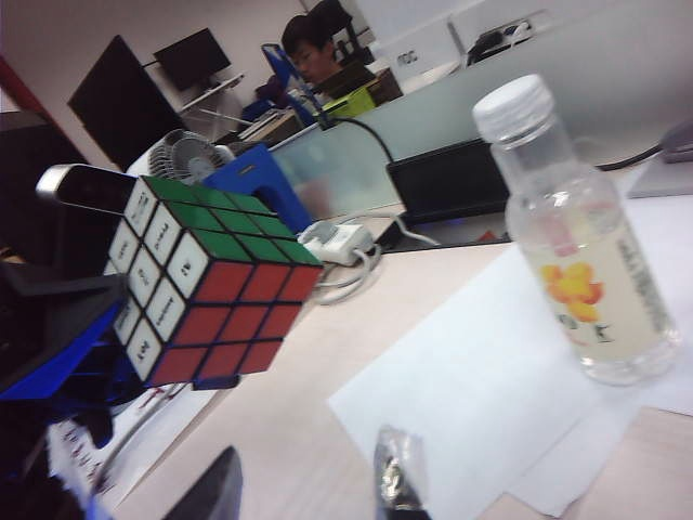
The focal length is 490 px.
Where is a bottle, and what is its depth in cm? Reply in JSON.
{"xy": [566, 221], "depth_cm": 27.6}
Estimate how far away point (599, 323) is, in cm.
29.8
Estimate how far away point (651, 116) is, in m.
0.52
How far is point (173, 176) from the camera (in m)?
1.00
